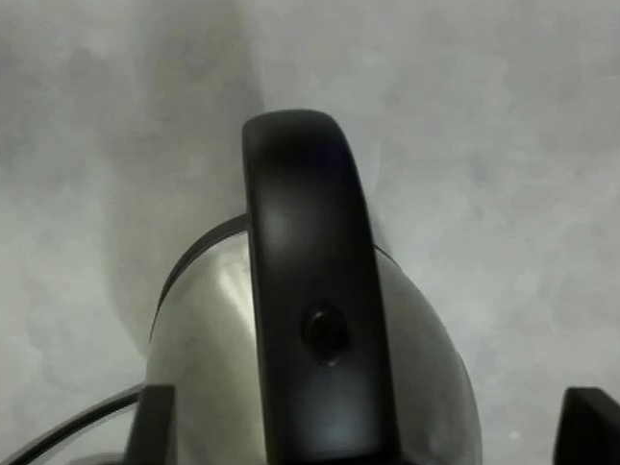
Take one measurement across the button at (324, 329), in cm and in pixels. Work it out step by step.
True size: about 1.4 cm
Opposite edges: (310, 314), (344, 350)
Apparent size = sqrt((344 - 310)^2 + (350 - 314)^2) = 50 px
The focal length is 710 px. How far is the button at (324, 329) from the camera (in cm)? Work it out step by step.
Depth = focal length * true size / apparent size = 710 * 1.4 / 50 = 19.9 cm
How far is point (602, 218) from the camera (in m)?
0.425
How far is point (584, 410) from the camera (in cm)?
14.9
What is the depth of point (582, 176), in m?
0.416
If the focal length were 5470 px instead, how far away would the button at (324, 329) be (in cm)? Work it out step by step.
Depth = focal length * true size / apparent size = 5470 * 1.4 / 50 = 153.2 cm
